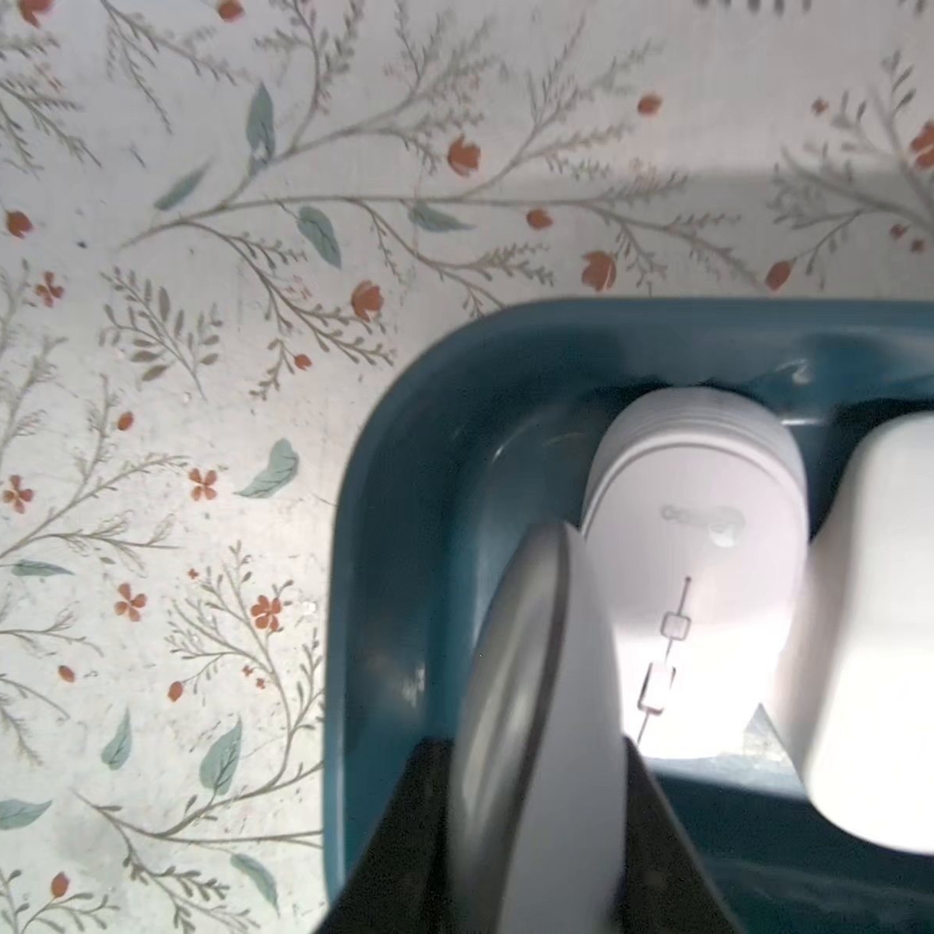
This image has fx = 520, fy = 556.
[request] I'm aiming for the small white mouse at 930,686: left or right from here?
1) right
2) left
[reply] 1) right
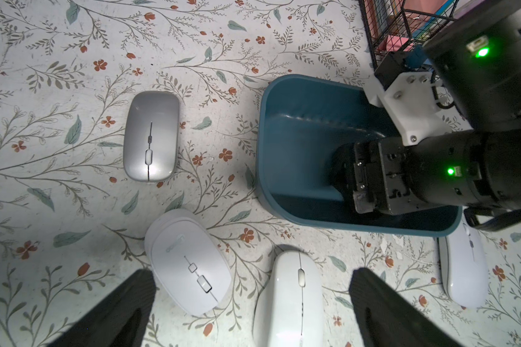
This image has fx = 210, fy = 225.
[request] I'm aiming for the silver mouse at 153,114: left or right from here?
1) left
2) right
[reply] 1) left
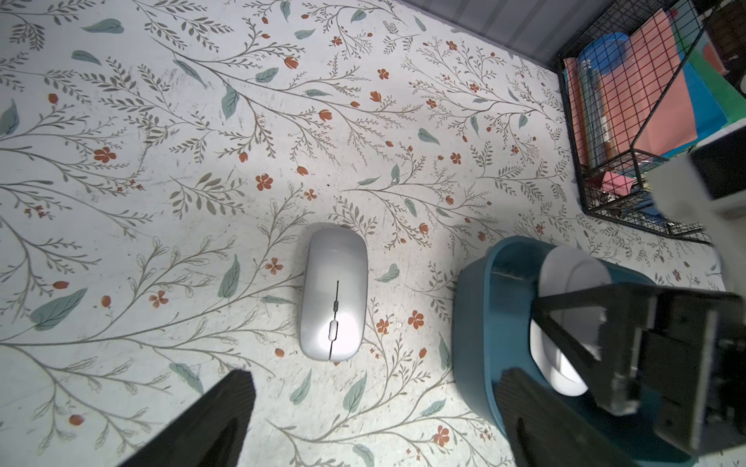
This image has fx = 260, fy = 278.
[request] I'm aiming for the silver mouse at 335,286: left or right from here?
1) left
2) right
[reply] 1) left
